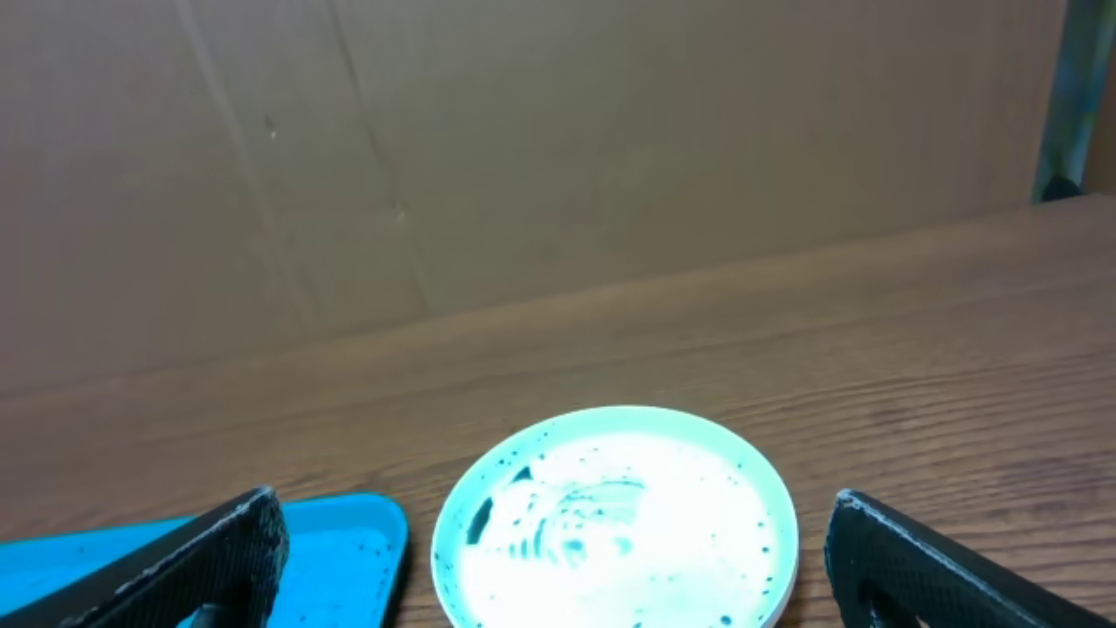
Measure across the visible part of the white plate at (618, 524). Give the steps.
True size ≈ 18.9 cm
Opposite edges: (440, 517), (794, 517)
Size in the image = 794 - 440 = 354 px
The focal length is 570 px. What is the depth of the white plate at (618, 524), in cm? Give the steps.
Distance = focal length · true size / size in the image = 570 · 18.9 / 354 = 30.4 cm
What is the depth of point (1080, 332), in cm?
38.9
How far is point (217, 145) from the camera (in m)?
0.568
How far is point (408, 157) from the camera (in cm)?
57.2
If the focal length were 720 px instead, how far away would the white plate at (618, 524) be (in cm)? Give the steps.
Distance = focal length · true size / size in the image = 720 · 18.9 / 354 = 38.4 cm
